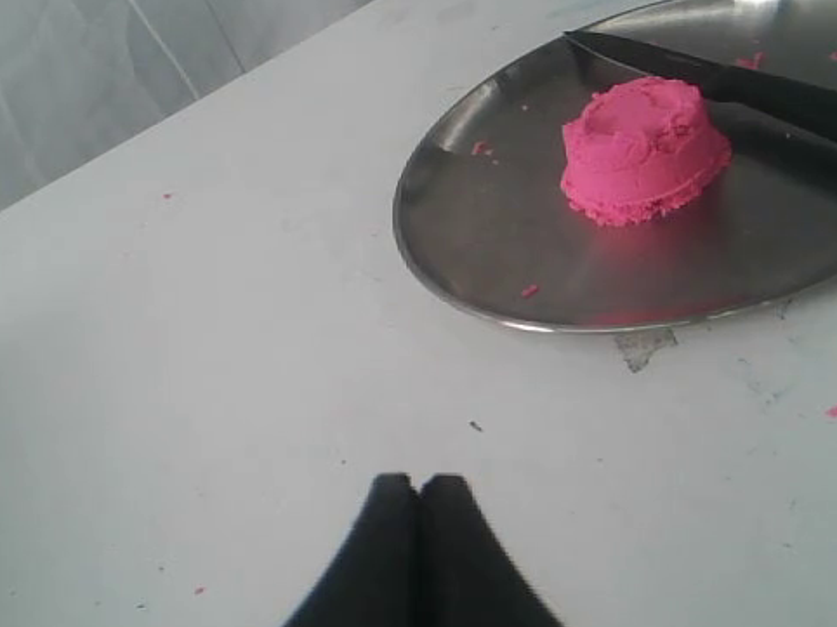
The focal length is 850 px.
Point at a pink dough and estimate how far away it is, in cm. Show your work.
Pixel: (645, 148)
Edge pixels: (562, 188), (707, 116)
Span in pixels = √((707 - 562)² + (188 - 116)²) = 162 px
True span ≈ 6.9 cm
Depth = focal length × true span / span in pixels = 850 × 6.9 / 162 = 36.2 cm
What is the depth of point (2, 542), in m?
0.393
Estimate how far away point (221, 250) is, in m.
0.517
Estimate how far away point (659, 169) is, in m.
0.359
